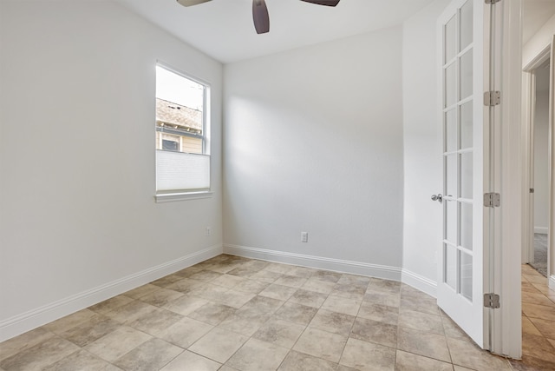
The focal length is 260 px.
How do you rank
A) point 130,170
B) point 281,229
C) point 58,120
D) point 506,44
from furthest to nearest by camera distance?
point 281,229 > point 130,170 > point 58,120 > point 506,44

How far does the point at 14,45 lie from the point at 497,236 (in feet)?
11.2

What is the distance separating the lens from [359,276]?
117 inches

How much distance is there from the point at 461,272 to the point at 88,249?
3.00 meters

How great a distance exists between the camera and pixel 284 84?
3359 millimetres

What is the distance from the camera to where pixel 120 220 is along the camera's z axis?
98.9 inches

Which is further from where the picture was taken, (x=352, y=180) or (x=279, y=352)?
(x=352, y=180)

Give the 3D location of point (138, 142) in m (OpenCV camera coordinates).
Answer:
(-1.42, -0.44, 2.68)

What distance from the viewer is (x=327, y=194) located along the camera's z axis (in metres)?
3.14

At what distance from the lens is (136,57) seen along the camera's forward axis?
2629 mm

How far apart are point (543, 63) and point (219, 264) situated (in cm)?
452

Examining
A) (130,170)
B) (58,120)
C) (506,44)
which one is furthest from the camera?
(130,170)

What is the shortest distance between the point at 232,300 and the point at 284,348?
82 centimetres

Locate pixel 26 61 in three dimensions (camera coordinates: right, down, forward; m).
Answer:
(-1.78, -0.88, 1.86)

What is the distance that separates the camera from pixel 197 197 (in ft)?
11.1

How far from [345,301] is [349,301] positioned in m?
0.03

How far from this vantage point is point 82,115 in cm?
220

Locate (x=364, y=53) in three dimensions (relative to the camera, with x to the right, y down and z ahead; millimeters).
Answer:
(974, -1473, 2932)

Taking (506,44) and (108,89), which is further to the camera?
(108,89)

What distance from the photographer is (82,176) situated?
2.21 meters

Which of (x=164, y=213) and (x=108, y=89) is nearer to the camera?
(x=108, y=89)

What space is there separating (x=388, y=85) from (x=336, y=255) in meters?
1.98

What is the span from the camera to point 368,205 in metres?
2.94
